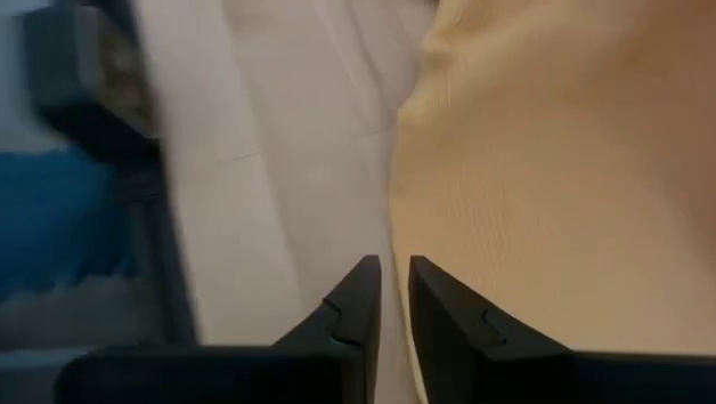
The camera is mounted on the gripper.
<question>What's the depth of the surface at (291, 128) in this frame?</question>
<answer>185 mm</answer>
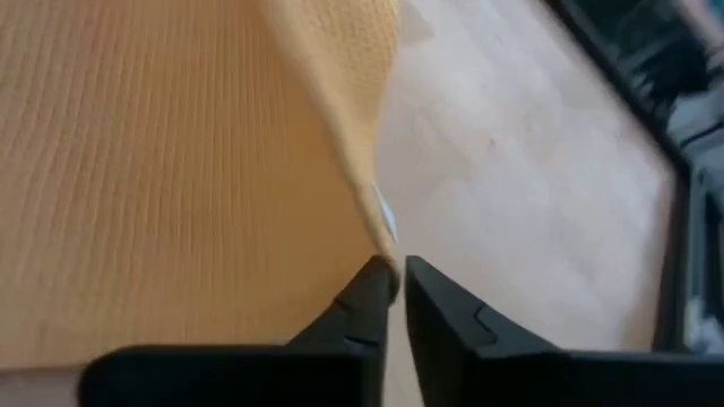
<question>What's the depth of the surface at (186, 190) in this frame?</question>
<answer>135 mm</answer>
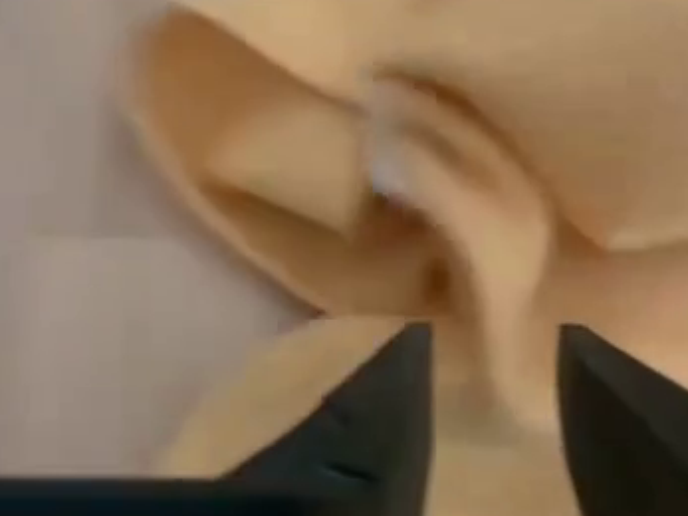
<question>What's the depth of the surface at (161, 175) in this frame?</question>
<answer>215 mm</answer>
